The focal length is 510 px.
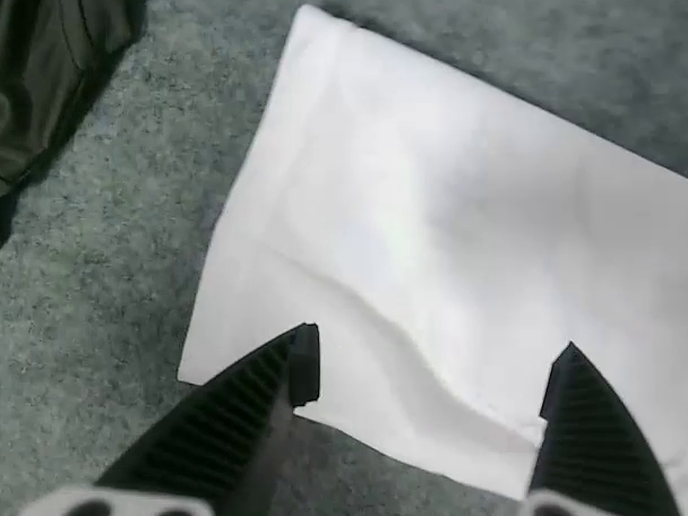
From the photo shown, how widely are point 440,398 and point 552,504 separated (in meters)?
0.134

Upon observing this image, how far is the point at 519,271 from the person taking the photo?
19.3 cm

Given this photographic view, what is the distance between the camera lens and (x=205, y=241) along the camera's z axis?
8.16 inches

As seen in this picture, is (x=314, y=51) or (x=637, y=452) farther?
(x=314, y=51)

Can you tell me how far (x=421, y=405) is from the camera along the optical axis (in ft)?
0.675

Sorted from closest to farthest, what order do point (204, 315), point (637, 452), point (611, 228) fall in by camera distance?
point (637, 452)
point (611, 228)
point (204, 315)

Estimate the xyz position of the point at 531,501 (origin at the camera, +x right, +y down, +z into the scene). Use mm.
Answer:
(27, 35, 74)

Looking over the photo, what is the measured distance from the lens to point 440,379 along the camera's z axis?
203mm

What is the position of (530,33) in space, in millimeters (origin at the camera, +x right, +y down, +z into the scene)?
(67, -81, 183)

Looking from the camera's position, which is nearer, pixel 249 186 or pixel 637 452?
pixel 637 452

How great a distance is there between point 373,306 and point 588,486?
5.03 inches

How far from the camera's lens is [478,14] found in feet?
0.605

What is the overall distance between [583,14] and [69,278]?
8.83 inches

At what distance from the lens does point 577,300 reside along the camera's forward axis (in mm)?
192

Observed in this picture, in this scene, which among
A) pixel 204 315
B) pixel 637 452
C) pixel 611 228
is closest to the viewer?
pixel 637 452

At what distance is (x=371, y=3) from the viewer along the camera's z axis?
0.620 ft

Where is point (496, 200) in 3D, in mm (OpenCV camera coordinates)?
(57, -22, 191)

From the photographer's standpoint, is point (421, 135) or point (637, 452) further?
point (421, 135)

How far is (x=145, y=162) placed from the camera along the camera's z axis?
8.07 inches

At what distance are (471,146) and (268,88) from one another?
3.15 inches

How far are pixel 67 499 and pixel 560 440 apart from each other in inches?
3.06

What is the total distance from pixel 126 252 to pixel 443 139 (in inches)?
5.33

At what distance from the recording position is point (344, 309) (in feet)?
0.670
